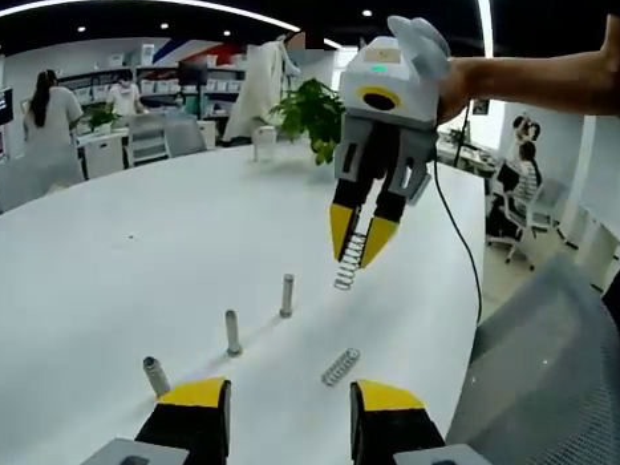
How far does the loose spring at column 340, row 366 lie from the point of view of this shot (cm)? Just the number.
26.6
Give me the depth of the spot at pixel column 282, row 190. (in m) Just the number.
0.774
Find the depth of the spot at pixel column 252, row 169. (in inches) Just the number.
38.3
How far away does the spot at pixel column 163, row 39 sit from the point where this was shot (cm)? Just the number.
413.1
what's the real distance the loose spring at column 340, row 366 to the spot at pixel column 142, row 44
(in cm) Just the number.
619.7
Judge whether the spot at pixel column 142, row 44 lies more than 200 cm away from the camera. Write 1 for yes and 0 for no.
1
